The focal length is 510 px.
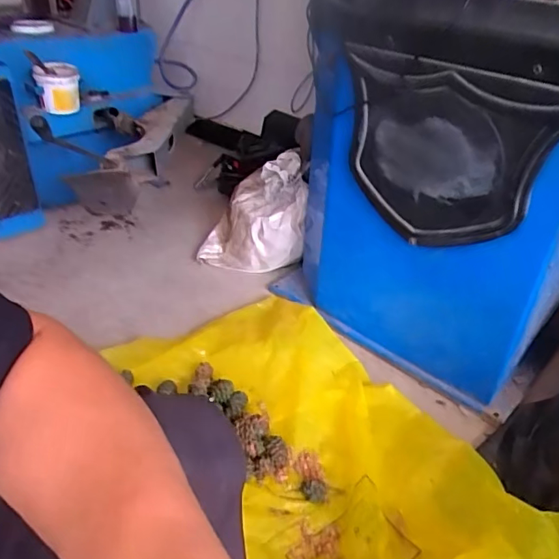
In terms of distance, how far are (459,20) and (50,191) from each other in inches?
53.24

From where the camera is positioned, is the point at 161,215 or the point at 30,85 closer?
the point at 30,85

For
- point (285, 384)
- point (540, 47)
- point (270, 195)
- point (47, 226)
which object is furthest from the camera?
point (47, 226)

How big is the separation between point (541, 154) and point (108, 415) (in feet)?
2.506

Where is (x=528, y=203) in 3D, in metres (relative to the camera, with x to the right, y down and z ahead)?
(0.410, -0.125, 0.841)

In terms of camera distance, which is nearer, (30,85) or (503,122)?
(503,122)

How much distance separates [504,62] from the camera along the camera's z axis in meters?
0.865

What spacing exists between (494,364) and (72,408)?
0.944 metres

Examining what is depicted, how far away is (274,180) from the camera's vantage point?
136.0cm

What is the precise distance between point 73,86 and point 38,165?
0.310 m

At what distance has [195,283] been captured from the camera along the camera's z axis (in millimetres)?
1491

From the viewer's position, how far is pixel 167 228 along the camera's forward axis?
1703 mm

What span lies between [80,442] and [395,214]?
841 millimetres

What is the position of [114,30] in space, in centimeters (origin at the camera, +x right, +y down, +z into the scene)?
(-51.4, -77.4, 158.8)

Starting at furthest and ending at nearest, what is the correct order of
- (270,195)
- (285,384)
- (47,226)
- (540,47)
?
1. (47,226)
2. (270,195)
3. (285,384)
4. (540,47)

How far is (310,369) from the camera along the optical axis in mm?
1101

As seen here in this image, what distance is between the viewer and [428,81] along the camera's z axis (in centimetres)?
86.0

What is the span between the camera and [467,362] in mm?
1093

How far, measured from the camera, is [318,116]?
1.155 m

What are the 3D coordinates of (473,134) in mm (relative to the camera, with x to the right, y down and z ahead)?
(325, -243, 855)

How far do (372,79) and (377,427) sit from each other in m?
0.659

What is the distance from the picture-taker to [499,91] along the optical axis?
82.1 cm

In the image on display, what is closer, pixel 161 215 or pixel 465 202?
pixel 465 202
